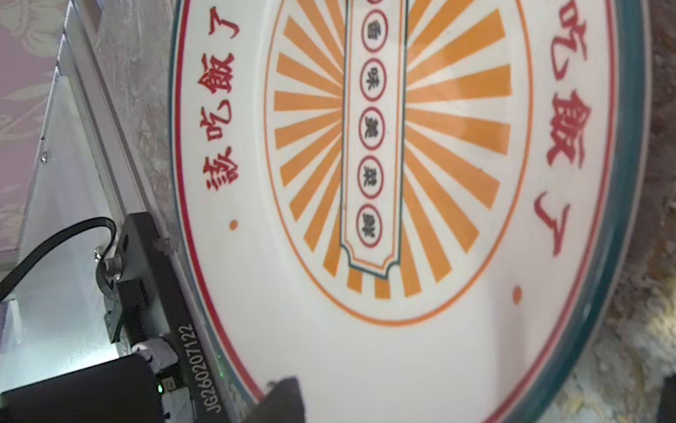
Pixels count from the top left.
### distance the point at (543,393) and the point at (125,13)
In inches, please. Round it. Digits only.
13

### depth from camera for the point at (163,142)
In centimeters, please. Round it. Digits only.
31

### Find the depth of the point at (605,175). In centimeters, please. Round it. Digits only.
9

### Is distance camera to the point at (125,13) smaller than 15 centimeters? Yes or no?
no

